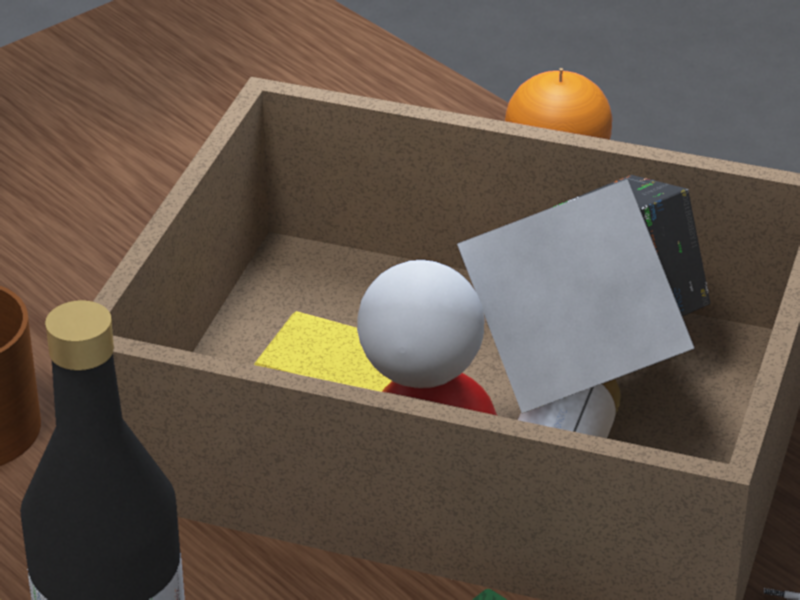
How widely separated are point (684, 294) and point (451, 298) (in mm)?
189

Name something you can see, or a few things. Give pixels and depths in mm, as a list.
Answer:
- tile (575, 296): 1370 mm

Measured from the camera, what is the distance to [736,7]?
3082mm

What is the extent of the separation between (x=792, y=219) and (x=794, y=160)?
133.2 cm

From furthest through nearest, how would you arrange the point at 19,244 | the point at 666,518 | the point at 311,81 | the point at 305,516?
the point at 311,81 → the point at 19,244 → the point at 305,516 → the point at 666,518

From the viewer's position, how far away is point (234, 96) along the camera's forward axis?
1779 millimetres

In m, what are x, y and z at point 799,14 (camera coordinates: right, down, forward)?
(0.524, -0.374, 3.068)

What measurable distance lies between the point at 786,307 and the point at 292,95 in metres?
0.38

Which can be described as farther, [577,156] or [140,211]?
[140,211]

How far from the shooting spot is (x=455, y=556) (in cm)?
135.5

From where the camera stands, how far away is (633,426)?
57.87 inches

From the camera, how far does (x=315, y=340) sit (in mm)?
1494

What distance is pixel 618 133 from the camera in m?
2.85

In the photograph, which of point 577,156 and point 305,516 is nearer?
point 305,516

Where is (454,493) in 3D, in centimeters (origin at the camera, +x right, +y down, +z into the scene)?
(3.1, 11.0, 132.5)

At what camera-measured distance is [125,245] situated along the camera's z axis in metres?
1.63

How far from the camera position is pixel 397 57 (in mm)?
1823

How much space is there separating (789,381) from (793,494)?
0.09 meters
